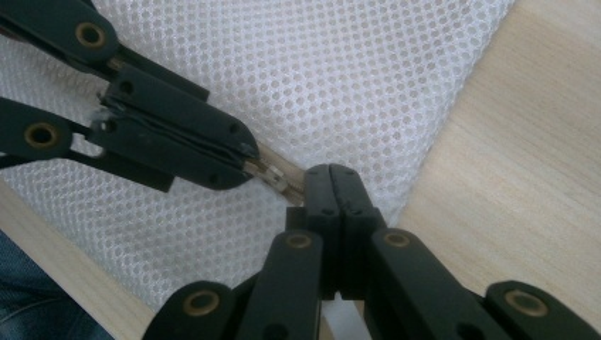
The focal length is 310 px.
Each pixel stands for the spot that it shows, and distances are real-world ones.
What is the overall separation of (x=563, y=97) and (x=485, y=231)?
0.055m

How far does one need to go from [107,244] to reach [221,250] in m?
0.049

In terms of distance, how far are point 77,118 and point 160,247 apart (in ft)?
0.218

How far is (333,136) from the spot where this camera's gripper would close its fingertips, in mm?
19

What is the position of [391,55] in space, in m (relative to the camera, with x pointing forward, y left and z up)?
(0.116, -0.035, 0.043)

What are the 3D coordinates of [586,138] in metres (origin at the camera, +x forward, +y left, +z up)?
(0.107, -0.100, 0.011)

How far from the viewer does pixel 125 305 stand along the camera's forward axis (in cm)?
12.4

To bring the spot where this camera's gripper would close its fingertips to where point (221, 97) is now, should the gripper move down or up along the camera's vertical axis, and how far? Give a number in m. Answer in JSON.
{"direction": "up", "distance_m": 0.035}

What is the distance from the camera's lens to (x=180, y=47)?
124 millimetres

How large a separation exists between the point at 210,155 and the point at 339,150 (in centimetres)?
4.7

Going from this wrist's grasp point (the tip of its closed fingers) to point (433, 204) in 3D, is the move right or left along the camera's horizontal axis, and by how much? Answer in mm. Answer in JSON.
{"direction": "right", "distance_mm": 40}

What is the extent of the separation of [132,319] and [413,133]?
130 millimetres

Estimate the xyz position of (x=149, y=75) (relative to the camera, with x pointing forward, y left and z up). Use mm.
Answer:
(82, 40, 25)

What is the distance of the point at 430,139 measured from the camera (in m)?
0.110

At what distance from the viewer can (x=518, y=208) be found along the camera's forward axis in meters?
0.108

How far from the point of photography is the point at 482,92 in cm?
11.3

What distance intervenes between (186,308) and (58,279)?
0.385 feet

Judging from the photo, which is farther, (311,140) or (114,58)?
(311,140)

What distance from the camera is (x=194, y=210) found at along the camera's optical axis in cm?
11.8

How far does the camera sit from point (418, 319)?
0.152 feet

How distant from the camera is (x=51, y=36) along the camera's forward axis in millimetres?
70

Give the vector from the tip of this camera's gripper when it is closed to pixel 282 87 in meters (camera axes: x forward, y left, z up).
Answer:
(0.006, 0.015, 0.038)

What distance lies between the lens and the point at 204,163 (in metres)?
0.089

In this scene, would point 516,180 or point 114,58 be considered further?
point 516,180

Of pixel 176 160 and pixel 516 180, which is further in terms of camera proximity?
pixel 516 180
